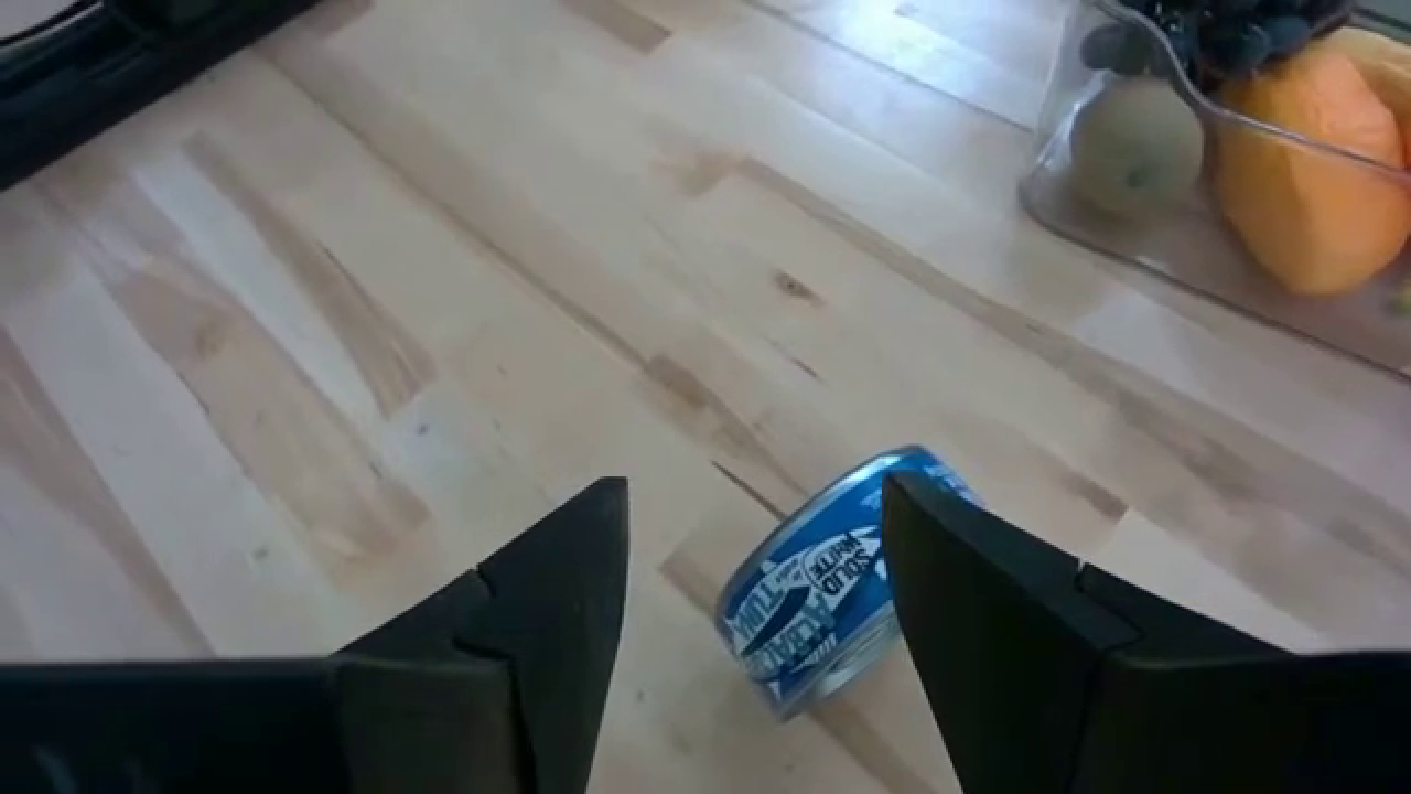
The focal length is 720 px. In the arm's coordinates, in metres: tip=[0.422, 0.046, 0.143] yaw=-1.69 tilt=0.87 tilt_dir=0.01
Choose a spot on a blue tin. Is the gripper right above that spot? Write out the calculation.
Blue tin: at (805, 616)
Where the gripper would land: (789, 615)
Gap right in the picture ≈ 0.004 m
Gap up in the picture ≈ -0.001 m
Picture right, in the arm's axes = (cos(yaw), sin(yaw)) = (cos(-1.69), sin(-1.69)) = (-0.119, -0.993)
Picture up, in the arm's axes = (-sin(yaw), cos(yaw)) = (0.993, -0.119)
Move = gap right * picture right + gap up * picture up = 0.004 * (-0.119, -0.993) + (-0.001) * (0.993, -0.119) = (-0.001, -0.004) m
Goal = tip + move = (0.422, 0.046) + (-0.001, -0.004) = (0.421, 0.042) m
Length of the move = sqrt((-0.001)^2 + (-0.004)^2) = 0.004 m
Lined up (within 0.02 m)? 0.004 < 0.02, so yes
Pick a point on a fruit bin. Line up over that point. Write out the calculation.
Fruit bin: at (1178, 241)
Where the gripper would land: (789, 615)
Gap right in the picture ≈ 0.169 m
Gap up in the picture ≈ 0.164 m
Picture right, in the arm's axes = (cos(yaw), sin(yaw)) = (cos(-1.69), sin(-1.69)) = (-0.119, -0.993)
Picture up, in the arm's axes = (-sin(yaw), cos(yaw)) = (0.993, -0.119)
Move = gap right * picture right + gap up * picture up = 0.169 * (-0.119, -0.993) + 0.164 * (0.993, -0.119) = (0.143, -0.187) m
Goal = tip + move = (0.422, 0.046) + (0.143, -0.187) = (0.565, -0.141) m
Length of the move = sqrt(0.143^2 + (-0.187)^2) = 0.235 m
Lined up before the move (within 0.02 m)? 0.235 >= 0.02, so no
